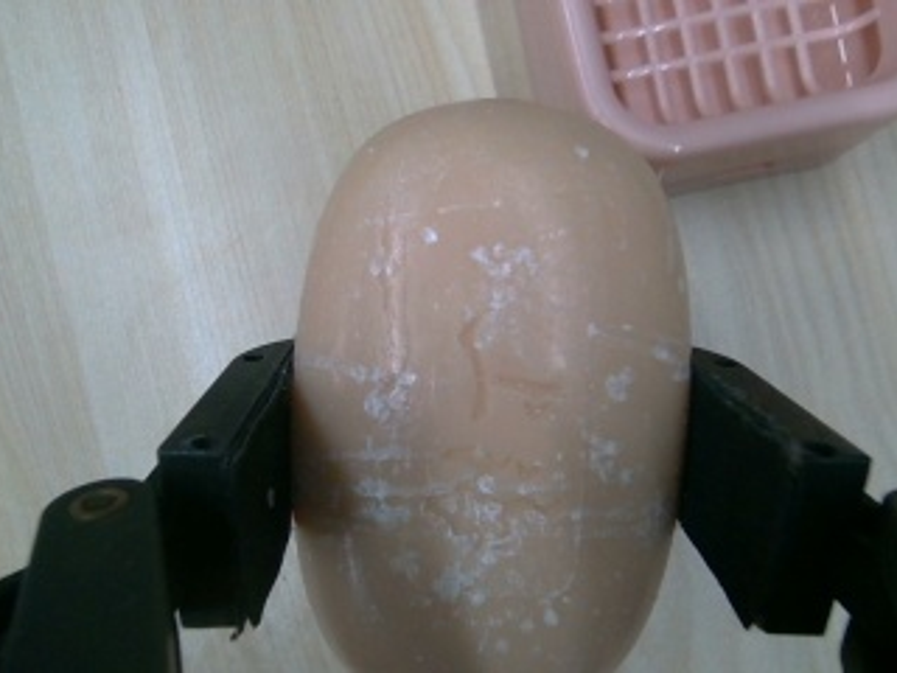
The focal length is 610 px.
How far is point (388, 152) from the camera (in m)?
0.074
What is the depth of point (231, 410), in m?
0.071
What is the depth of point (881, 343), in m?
0.157
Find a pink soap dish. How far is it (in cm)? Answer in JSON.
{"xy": [741, 85], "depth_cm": 13.9}
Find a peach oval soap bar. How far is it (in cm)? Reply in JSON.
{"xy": [491, 379], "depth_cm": 6.8}
